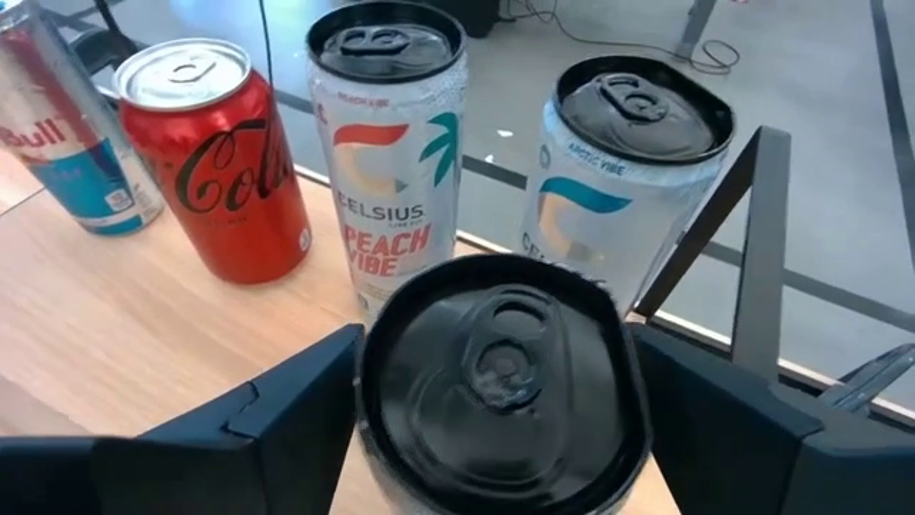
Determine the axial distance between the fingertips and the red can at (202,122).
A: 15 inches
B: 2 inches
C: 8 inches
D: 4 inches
D: 4 inches
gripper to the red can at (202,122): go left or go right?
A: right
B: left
B: left
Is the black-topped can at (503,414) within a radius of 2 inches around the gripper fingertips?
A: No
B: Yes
B: Yes
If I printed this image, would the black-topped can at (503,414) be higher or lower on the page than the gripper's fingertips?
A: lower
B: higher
A: lower
